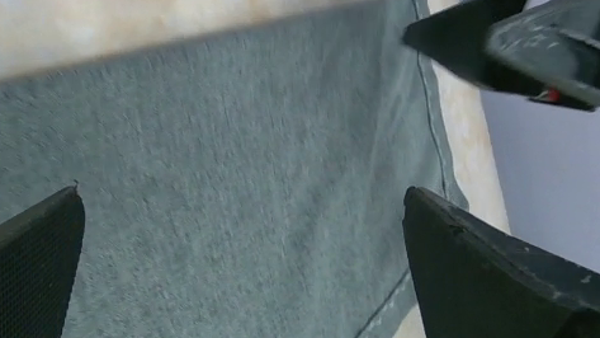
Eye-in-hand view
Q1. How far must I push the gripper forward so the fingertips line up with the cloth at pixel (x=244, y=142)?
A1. 0.112 m

